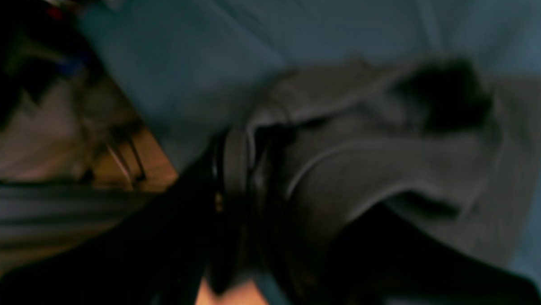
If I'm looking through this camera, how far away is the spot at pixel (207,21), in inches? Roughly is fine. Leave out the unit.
11

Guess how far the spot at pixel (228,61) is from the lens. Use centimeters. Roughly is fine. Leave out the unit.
27

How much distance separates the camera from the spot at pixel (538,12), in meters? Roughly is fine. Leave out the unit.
0.17

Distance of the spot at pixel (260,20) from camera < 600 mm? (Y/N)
Y

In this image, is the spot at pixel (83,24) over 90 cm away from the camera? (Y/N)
N

